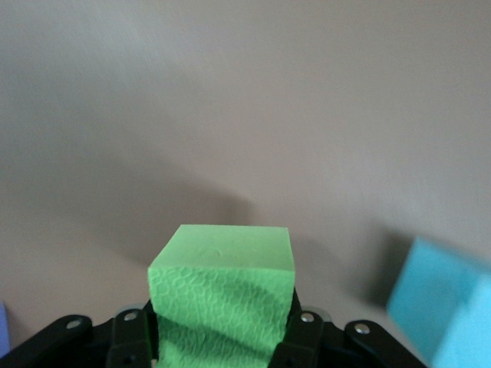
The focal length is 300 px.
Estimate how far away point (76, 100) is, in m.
0.20
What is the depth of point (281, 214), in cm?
21.2
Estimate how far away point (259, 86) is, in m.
0.20
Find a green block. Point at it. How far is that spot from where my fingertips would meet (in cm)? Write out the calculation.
Where the fingertips would meet: at (229, 299), depth ≈ 16.4 cm
Green block: at (222, 280), depth ≈ 11.1 cm
Forward = object depth − fingertip depth = 11.1 − 16.4 = -5.3 cm
Right of the fingertips ≈ 0.1 cm
Down from the fingertips ≈ -2.7 cm
Total distance = √(forward² + right² + down²) = √((-5.3)² + 0.1² + (-2.7)²) = 5.9 cm
